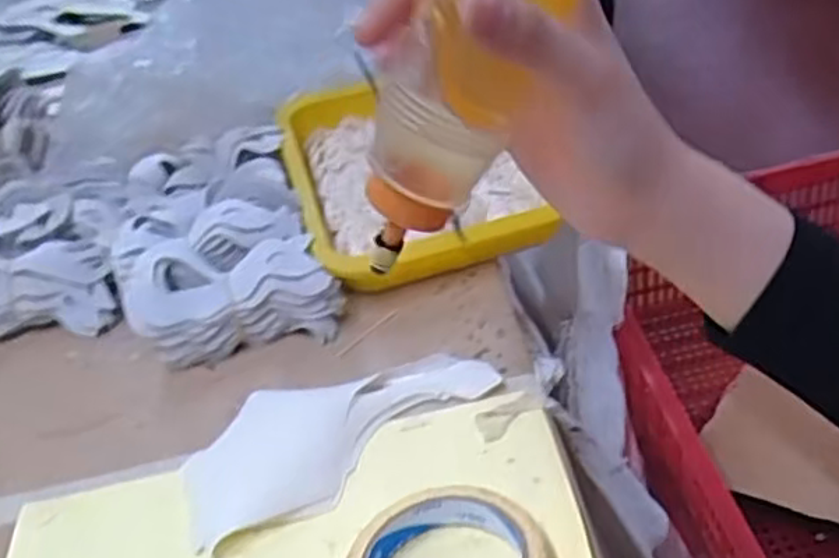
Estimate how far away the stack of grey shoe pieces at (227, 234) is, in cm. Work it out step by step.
Edges: (156, 154), (217, 361)
Real span ≈ 16.1 cm
Apparent span = √((217 − 156)² + (361 − 154)²) = 216 px
Focal length ≈ 840 px
Depth = focal length × real span ÷ apparent span = 840 × 16.1 ÷ 216 = 62.6 cm
